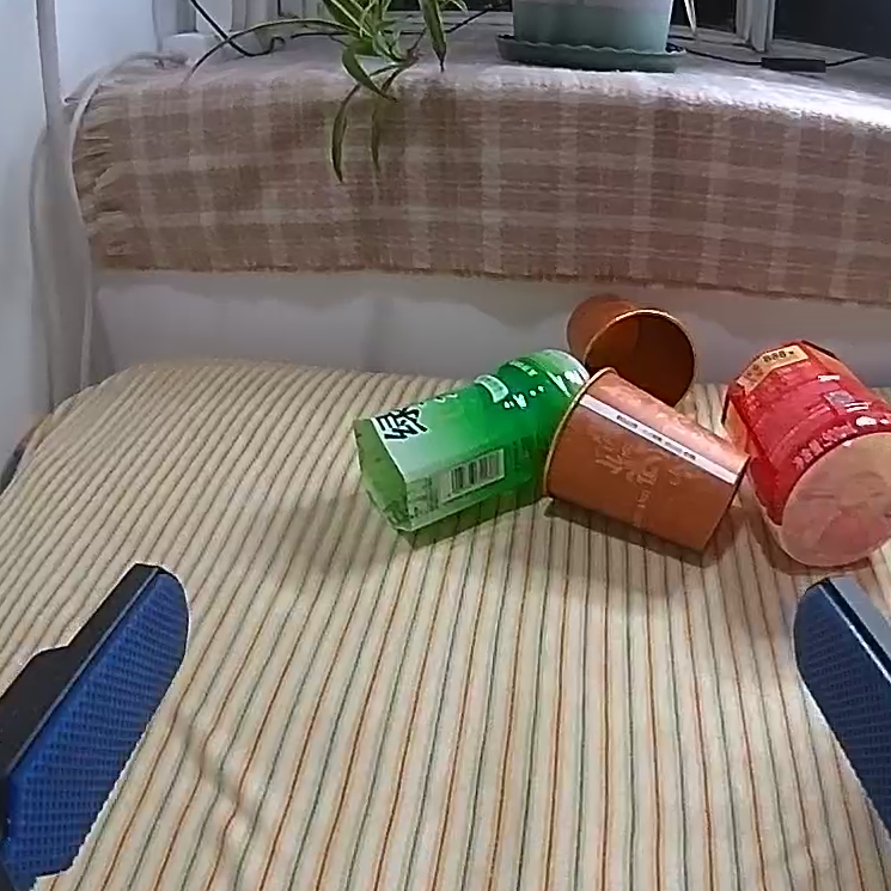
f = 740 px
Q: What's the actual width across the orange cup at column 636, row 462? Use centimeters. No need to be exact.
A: 6 cm
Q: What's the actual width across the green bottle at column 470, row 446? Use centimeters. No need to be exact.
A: 6 cm
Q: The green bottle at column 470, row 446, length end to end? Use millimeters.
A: 101 mm
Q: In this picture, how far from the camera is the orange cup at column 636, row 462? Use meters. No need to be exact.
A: 0.32 m
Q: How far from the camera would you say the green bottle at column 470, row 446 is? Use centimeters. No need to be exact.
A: 33 cm
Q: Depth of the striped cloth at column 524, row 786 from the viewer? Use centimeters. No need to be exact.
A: 23 cm
